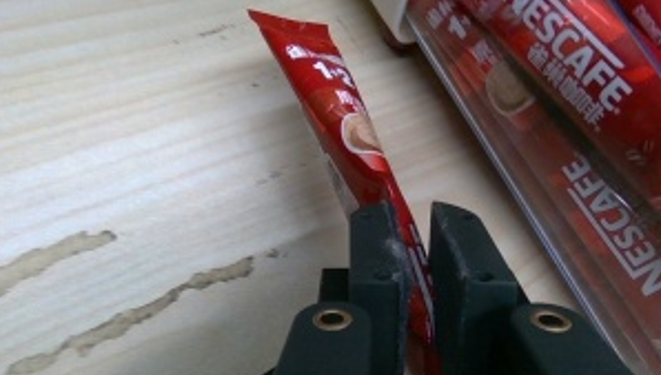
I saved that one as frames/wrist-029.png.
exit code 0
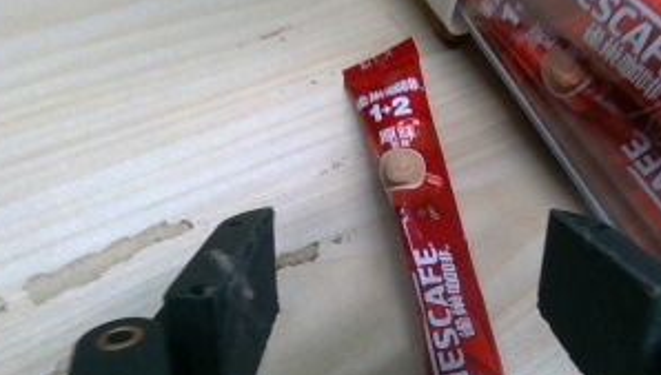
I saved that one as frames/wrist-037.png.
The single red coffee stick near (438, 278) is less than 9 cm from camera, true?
no

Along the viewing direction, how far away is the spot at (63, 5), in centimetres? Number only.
18.0

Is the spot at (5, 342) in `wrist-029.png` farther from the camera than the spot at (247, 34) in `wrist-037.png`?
no

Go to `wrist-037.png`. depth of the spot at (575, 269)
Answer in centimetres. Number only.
8.4

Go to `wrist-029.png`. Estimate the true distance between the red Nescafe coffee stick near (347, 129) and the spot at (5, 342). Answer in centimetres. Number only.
9.5

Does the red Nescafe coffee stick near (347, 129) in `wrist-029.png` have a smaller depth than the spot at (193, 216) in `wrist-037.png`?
yes

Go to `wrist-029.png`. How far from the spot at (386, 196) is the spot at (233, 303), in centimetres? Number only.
5.5

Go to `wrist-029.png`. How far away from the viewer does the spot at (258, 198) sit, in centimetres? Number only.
14.4

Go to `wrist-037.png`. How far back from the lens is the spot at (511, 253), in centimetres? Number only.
14.2

